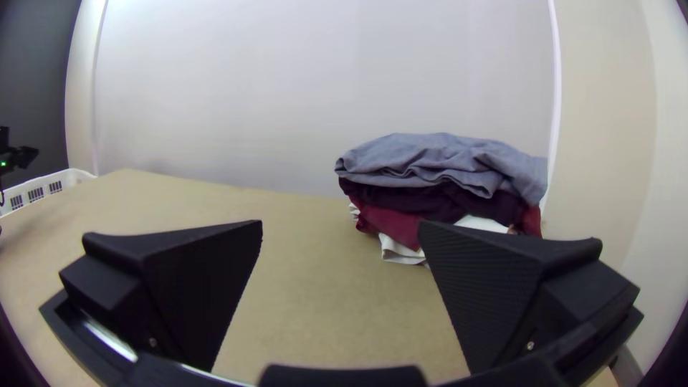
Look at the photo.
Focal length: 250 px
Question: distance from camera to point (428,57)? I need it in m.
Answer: 0.547 metres, roughly.

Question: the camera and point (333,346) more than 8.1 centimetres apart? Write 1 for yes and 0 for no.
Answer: 1

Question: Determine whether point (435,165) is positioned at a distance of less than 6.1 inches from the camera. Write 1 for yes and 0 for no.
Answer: 0

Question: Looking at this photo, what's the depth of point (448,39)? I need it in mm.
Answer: Looks like 528 millimetres.

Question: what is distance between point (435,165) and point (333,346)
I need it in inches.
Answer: Around 9.2 inches, point to point.

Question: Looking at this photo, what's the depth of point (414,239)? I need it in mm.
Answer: About 301 millimetres.

